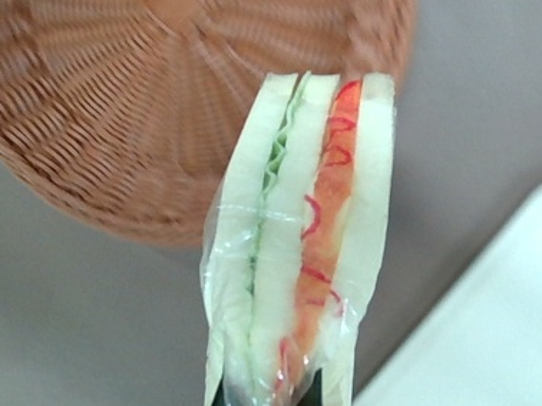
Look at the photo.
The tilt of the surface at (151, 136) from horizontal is 2°.
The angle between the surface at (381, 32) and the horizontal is 64°.
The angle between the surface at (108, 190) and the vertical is 37°.
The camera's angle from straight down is 18°.
